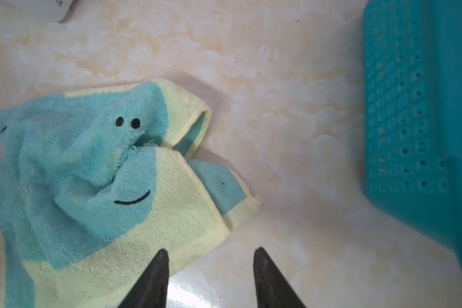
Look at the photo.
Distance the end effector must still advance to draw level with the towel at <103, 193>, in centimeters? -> About 6.2 centimeters along the axis.
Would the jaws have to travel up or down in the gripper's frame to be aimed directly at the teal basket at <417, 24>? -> For pointing at the teal basket at <417, 24>, the required vertical shift in the end effector's frame is up.
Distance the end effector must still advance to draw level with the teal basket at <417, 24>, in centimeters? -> About 7.5 centimeters along the axis.
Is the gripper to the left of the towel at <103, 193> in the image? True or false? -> False
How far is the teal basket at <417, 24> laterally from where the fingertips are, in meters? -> 0.133 meters to the right to line up with the teal basket at <417, 24>.
